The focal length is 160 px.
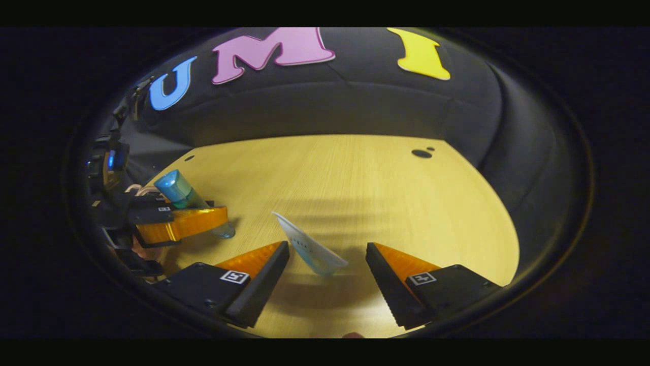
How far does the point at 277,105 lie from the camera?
0.374 meters

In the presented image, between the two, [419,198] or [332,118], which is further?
[332,118]

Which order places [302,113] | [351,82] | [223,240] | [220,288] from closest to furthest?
[220,288], [223,240], [351,82], [302,113]

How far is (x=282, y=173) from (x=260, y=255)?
0.215 m

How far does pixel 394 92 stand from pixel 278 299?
53.9 centimetres

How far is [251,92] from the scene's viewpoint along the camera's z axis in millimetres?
312

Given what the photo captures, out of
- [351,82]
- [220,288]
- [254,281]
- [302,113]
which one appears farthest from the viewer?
[302,113]

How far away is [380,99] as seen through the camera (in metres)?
0.324

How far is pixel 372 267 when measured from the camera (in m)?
0.117

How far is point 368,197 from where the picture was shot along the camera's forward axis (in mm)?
228

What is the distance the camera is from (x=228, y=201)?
0.799 ft

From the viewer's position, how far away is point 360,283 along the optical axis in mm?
130

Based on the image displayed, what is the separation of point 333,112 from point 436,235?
431 millimetres

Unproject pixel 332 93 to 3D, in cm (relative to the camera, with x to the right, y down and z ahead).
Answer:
(2.1, -31.8, 33.1)

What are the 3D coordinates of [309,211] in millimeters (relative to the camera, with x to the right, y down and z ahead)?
(-23, 25, 214)

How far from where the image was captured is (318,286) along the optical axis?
0.131 metres

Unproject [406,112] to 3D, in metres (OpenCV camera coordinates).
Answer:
(0.244, -0.283, 0.340)

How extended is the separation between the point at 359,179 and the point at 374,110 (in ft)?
0.917

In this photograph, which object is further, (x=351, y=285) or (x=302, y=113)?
(x=302, y=113)

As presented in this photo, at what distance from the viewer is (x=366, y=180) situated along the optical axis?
0.262m

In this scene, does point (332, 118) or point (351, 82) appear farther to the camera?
point (332, 118)

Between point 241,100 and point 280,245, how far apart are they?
50.7cm

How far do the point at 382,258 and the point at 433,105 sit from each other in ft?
1.632
